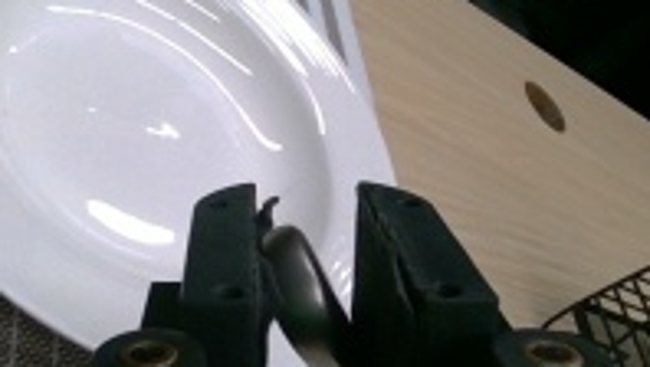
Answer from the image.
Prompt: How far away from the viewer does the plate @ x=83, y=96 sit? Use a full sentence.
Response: As far as I can tell, the plate @ x=83, y=96 is 0.254 m from the camera.

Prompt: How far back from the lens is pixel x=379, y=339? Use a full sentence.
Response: In this image, the depth of pixel x=379, y=339 is roughly 0.090 m.

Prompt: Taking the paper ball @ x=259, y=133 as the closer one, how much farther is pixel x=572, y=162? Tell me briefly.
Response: The camera can't see the paper ball from here.

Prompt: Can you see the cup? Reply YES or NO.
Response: NO.

